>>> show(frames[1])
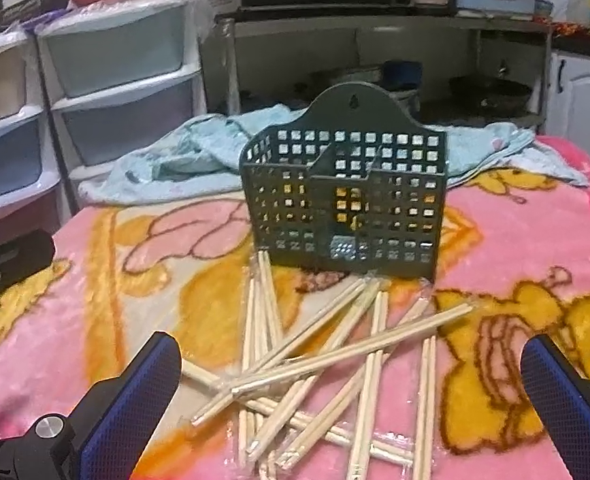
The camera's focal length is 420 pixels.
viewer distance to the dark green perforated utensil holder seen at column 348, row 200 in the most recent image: 361 mm
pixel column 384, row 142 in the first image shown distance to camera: 376 mm
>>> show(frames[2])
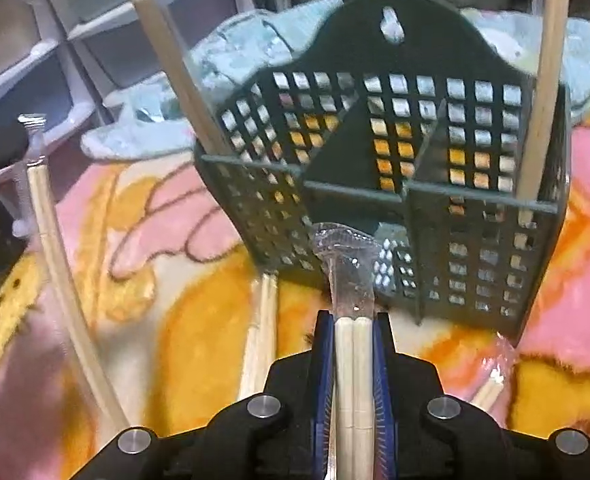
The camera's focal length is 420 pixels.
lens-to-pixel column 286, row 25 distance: 478 mm
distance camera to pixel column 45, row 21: 612 mm
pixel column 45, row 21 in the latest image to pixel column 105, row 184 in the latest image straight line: 471 mm
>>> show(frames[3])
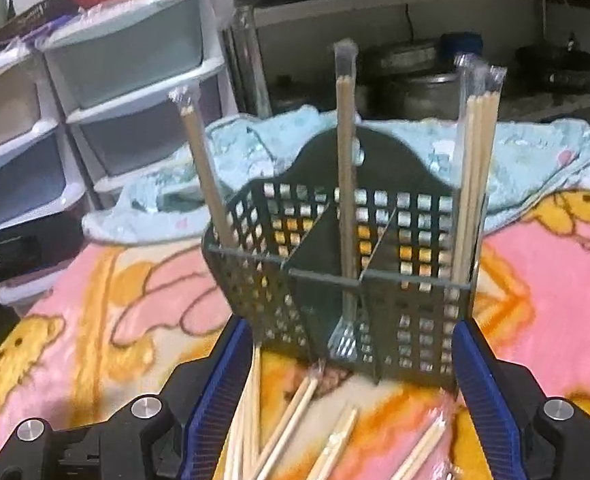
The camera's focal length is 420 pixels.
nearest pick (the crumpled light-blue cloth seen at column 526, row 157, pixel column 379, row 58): the crumpled light-blue cloth seen at column 526, row 157
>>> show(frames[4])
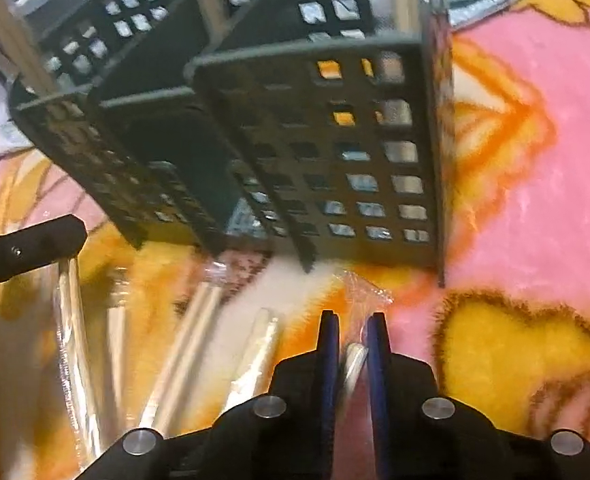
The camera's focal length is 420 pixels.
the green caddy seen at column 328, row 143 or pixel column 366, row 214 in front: the green caddy seen at column 328, row 143
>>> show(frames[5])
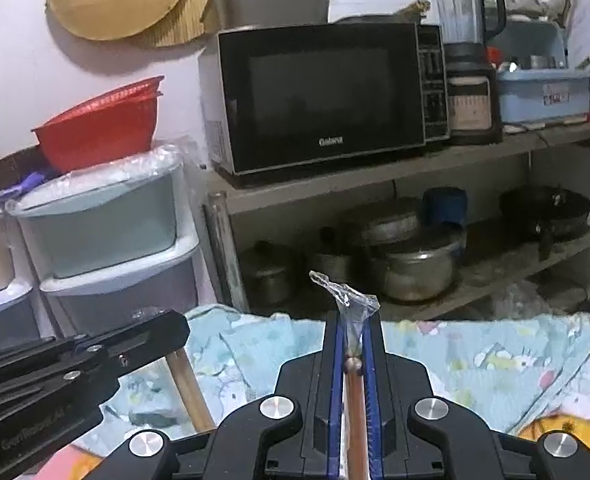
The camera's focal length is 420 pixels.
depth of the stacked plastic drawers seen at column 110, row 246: 716 mm
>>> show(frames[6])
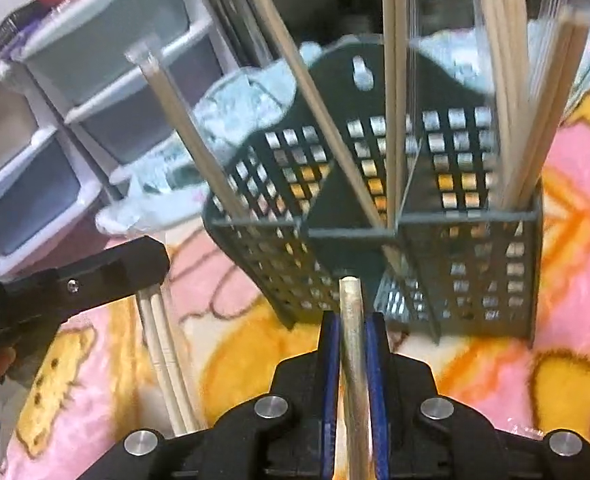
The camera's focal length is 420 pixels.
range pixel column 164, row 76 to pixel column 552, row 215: 267 mm
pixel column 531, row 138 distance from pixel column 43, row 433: 455 mm
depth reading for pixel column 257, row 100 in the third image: 746 mm
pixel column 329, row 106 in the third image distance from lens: 1033 mm
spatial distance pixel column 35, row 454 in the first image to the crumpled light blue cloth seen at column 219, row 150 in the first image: 576 mm
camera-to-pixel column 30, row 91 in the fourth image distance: 155 mm
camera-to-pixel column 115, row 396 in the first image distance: 83 mm
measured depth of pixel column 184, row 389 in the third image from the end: 168 mm
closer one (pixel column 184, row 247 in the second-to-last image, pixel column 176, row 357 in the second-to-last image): pixel column 176, row 357 in the second-to-last image
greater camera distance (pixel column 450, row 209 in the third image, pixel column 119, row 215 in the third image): pixel column 119, row 215 in the third image
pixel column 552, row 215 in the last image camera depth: 258 mm
